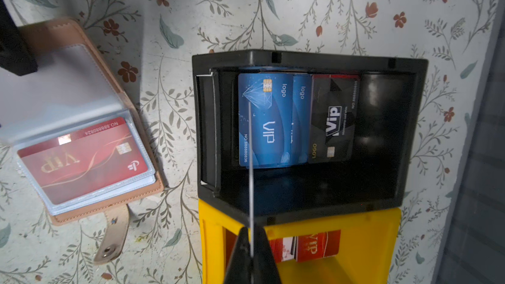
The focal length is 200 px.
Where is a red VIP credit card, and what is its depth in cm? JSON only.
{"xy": [79, 162], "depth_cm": 18.0}
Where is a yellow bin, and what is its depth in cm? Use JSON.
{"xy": [343, 280], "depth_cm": 23.5}
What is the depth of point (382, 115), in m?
0.186
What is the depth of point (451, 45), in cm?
24.9
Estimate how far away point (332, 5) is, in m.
0.208
